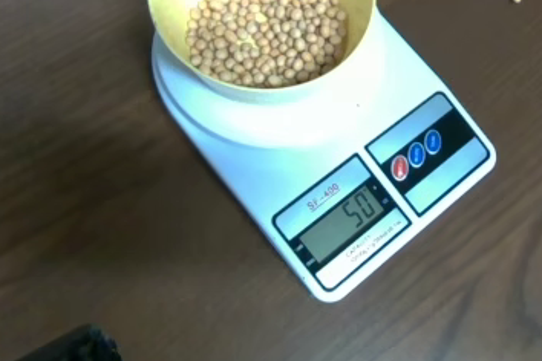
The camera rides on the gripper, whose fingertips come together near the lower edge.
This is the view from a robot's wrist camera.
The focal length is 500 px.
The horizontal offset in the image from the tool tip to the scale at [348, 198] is 0.3 in right.
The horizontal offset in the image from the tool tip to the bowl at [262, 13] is 1.7 in left.
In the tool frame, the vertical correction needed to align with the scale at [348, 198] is 2.6 in down.
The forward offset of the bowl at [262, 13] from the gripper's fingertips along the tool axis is 9.3 in.
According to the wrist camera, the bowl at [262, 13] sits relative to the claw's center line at 1.3 in up.
